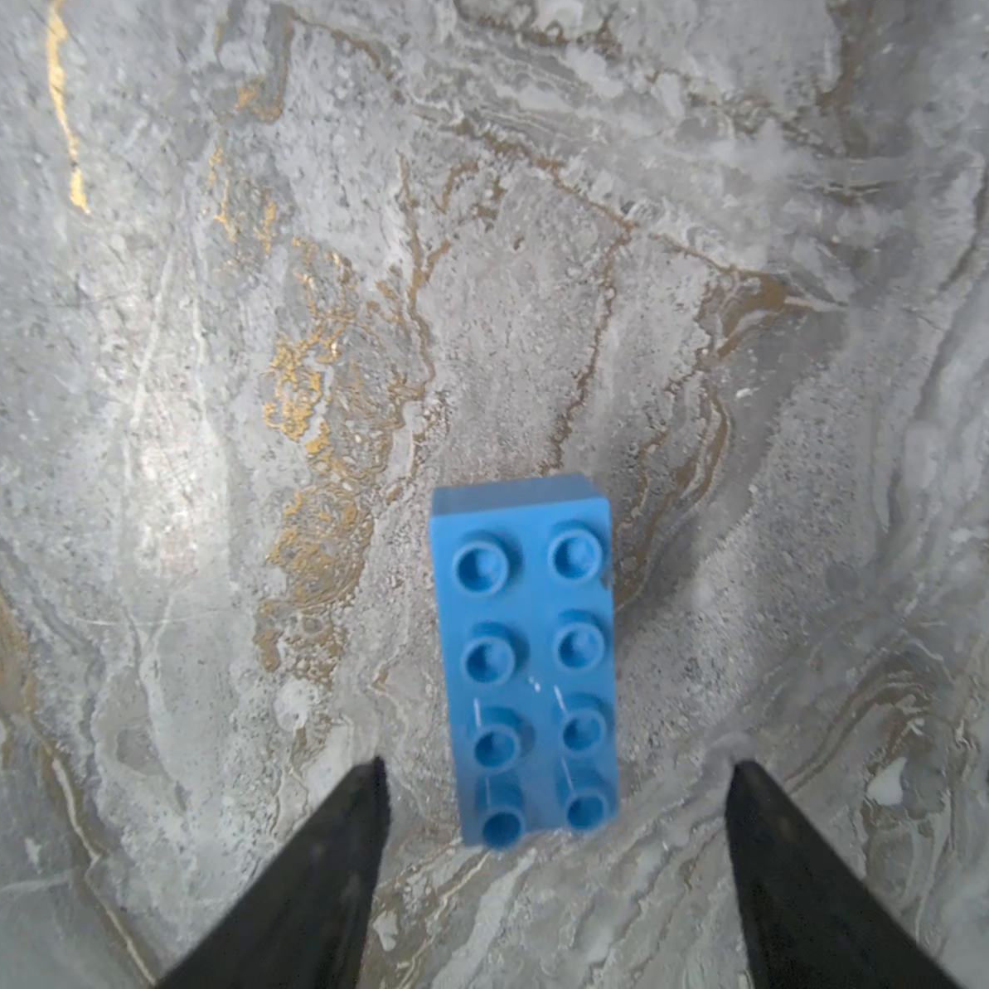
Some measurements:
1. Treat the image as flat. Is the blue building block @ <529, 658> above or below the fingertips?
Above.
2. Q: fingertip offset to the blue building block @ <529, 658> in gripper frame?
Left by 0.6 centimetres; up by 1.6 centimetres; forward by 1.4 centimetres.
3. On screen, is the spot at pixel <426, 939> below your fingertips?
Yes.
